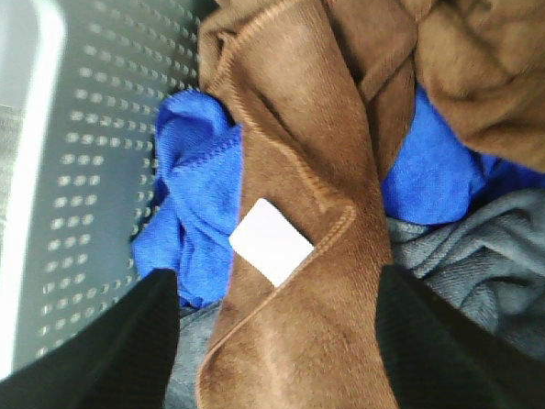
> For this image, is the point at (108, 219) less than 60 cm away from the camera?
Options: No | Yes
Yes
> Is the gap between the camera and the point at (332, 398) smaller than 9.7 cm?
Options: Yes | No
No
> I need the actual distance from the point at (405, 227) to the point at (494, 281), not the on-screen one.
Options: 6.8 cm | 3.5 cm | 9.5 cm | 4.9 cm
4.9 cm
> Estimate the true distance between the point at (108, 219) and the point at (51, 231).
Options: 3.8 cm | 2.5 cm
3.8 cm
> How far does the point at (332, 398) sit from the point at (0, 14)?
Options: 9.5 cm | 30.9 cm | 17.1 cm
30.9 cm
